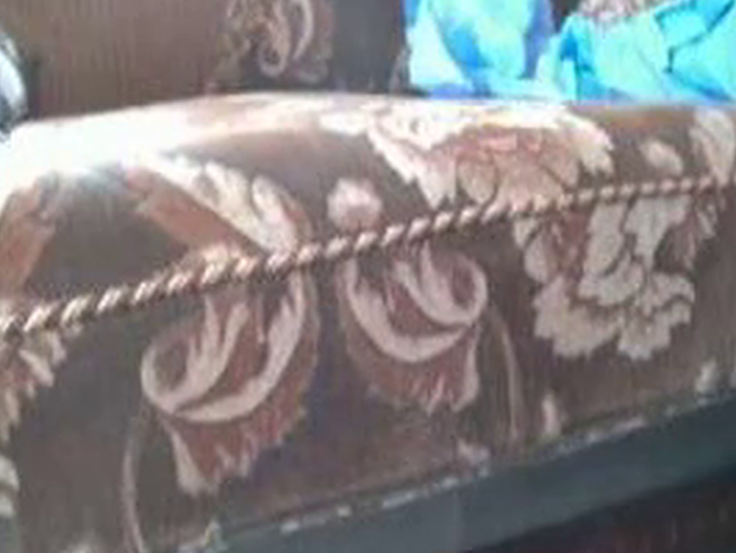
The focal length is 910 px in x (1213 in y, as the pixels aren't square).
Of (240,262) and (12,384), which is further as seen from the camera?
(240,262)

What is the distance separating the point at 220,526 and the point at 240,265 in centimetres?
14.6

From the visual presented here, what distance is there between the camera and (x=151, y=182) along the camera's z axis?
676mm

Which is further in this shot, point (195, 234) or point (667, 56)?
point (667, 56)

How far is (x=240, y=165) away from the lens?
0.713 meters

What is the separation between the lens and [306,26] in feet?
4.212

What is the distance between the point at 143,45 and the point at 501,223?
82.8cm

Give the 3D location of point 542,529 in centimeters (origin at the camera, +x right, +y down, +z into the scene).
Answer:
(18.5, 19.9, 93.9)

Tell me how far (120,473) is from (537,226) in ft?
1.223

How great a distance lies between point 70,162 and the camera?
0.690 metres

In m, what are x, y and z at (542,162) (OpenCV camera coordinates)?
(0.157, -0.076, 0.807)

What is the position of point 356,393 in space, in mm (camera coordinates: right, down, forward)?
(-8, 68, 704)

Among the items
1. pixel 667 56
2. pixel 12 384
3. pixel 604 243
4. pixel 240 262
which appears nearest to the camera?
pixel 12 384

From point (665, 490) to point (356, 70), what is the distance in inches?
23.69

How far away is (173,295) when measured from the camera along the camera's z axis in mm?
644

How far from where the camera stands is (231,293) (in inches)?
25.98

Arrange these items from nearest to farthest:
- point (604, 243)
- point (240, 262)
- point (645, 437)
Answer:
point (240, 262)
point (604, 243)
point (645, 437)

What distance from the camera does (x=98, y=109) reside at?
1371mm

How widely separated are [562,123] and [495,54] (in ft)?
0.989

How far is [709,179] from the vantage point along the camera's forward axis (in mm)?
868

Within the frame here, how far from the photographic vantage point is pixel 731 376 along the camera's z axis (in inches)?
34.64

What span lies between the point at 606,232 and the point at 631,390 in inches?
4.43
